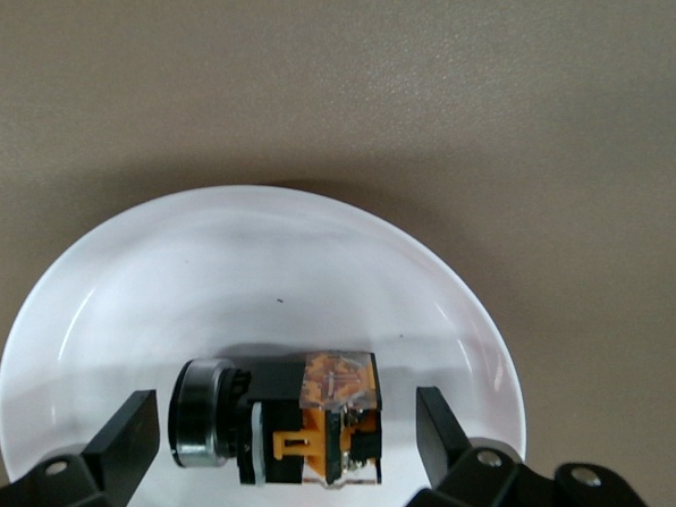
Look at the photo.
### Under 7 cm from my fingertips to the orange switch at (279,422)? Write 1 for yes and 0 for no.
1

